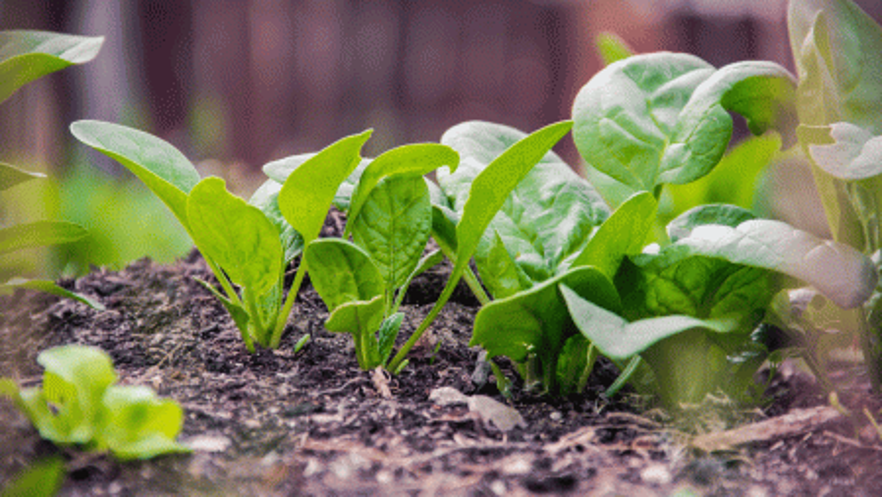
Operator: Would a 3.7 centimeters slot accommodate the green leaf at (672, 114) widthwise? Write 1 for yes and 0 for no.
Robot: 0
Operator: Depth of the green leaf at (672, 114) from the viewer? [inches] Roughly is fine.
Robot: approx. 14 inches
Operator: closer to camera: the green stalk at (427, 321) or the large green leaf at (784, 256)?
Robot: the large green leaf
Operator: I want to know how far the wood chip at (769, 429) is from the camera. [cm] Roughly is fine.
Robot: approx. 28 centimeters
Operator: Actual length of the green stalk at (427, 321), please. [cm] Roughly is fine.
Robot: approx. 5 centimeters
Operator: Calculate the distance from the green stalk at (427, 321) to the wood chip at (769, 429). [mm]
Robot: approx. 128 millimeters
